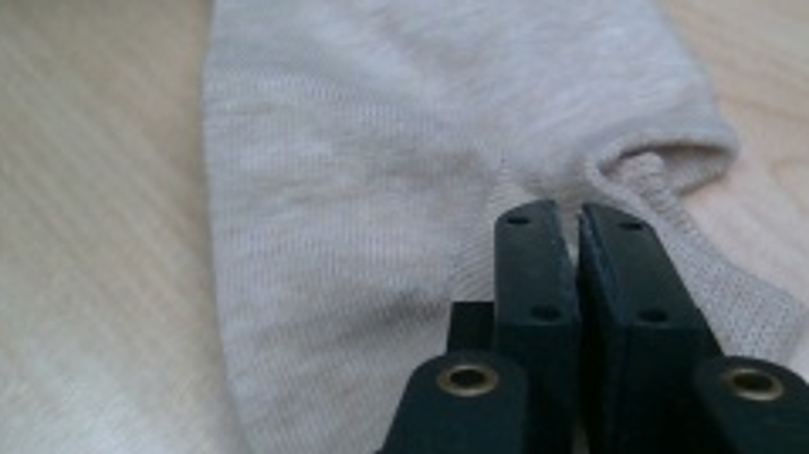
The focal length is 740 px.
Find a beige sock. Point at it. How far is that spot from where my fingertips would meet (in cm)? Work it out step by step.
Where the fingertips would meet: at (564, 283), depth ≈ 11.2 cm
Beige sock: at (451, 76), depth ≈ 12.0 cm
Forward = object depth - fingertip depth = 12.0 - 11.2 = 0.8 cm
Right of the fingertips ≈ -1.8 cm
Down from the fingertips ≈ -3.3 cm
Distance = √(forward² + right² + down²) = √(0.8² + (-1.8)² + (-3.3)²) = 3.8 cm
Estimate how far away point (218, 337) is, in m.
0.110
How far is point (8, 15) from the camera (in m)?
0.144
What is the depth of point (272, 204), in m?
0.104
